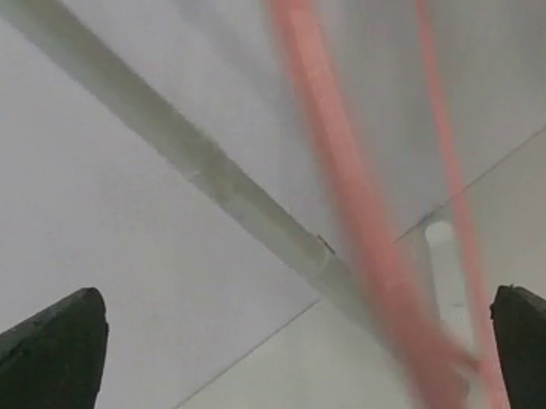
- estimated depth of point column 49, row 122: 529 mm
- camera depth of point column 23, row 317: 645 mm
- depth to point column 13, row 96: 510 mm
